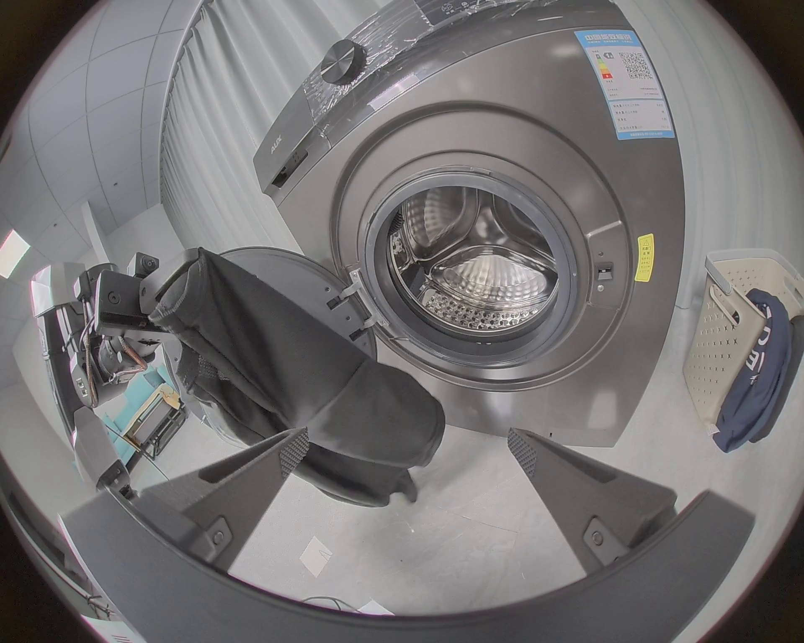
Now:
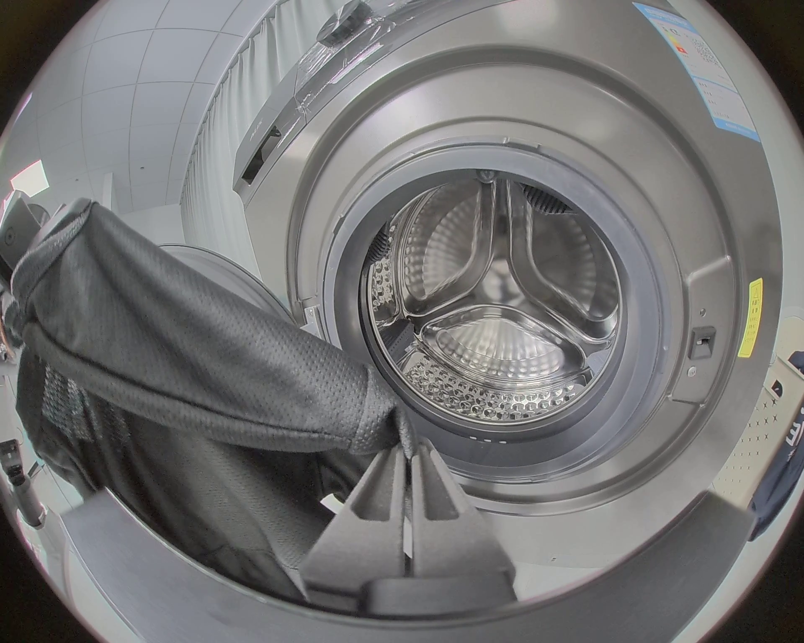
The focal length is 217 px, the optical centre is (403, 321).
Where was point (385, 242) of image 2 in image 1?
[400, 219]
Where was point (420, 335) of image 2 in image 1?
[430, 275]
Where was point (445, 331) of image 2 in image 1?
[450, 269]
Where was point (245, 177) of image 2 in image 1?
[275, 183]
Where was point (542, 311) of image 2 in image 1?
[524, 246]
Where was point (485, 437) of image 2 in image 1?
[487, 341]
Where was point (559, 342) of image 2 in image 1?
[542, 269]
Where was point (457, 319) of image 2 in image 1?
[458, 258]
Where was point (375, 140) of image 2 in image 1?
[386, 163]
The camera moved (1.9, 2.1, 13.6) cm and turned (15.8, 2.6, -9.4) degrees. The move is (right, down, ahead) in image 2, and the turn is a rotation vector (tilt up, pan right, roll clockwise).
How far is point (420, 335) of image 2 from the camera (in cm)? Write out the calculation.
Match in image 1: (430, 275)
Lens distortion: small
Corrected for the turn = (430, 275) rotated by (-15.8, -2.6, 9.4) degrees = (422, 339)
Shift in y = 339 - 335 = 4 px, too small to triangulate
Depth by eye ≈ 56.4 cm
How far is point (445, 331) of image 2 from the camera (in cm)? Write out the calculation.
Match in image 1: (450, 269)
Lens distortion: small
Corrected for the turn = (450, 269) rotated by (-15.8, -2.6, 9.4) degrees = (442, 337)
Shift in y = 337 - 331 = 6 px, too small to triangulate
Depth by eye ≈ 52.5 cm
